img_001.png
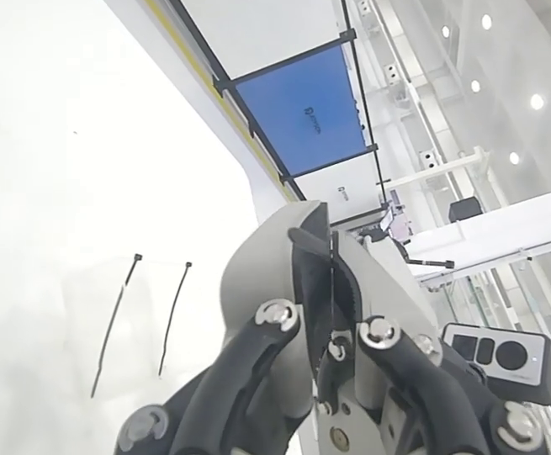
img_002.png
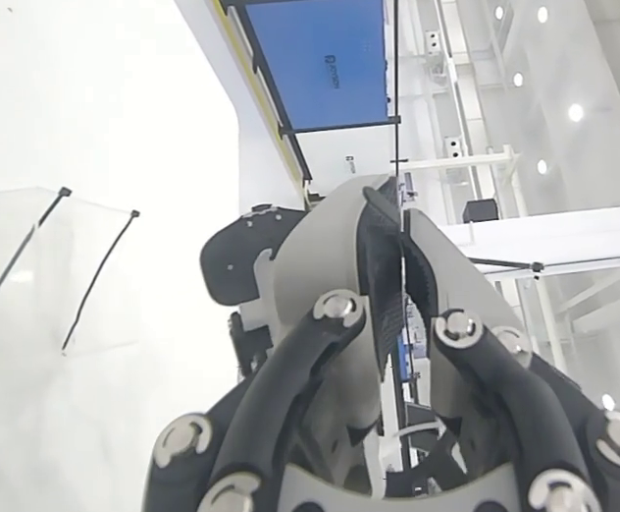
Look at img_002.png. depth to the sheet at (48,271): 0.33 metres.
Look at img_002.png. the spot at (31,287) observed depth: 0.32 metres.
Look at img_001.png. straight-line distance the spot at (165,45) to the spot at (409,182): 3.42 metres.
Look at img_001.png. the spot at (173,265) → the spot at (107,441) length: 0.19 metres.
